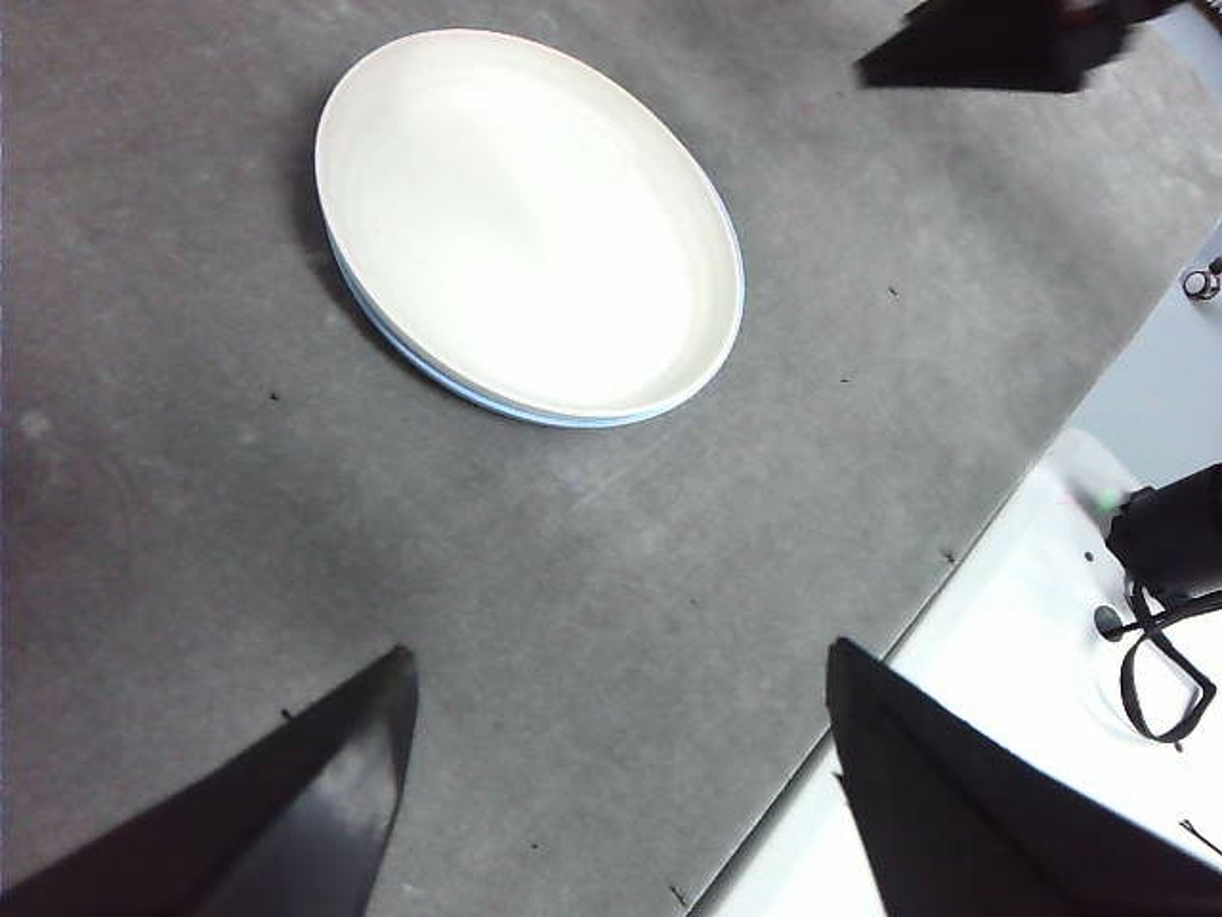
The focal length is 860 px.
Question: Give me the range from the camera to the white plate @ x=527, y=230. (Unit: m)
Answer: Roughly 0.420 m.

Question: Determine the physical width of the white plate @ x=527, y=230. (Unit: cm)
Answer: Somewhere near 20.9 cm.

